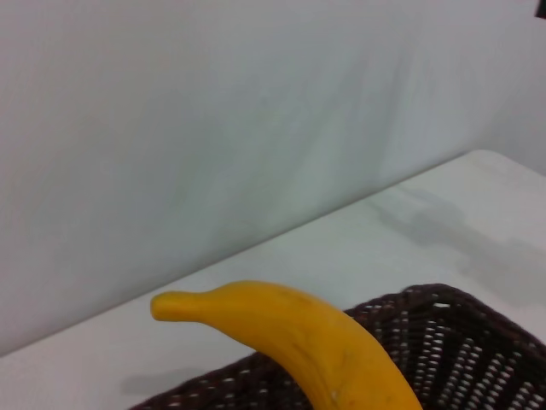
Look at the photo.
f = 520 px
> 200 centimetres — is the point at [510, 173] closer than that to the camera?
yes
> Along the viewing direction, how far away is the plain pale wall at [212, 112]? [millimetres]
around 516 millimetres
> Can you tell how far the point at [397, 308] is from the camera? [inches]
around 18.0 inches
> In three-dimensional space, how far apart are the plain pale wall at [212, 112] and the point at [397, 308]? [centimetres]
around 25.5 centimetres
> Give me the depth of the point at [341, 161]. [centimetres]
around 69.9 centimetres
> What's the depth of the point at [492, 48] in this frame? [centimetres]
around 77.6 centimetres
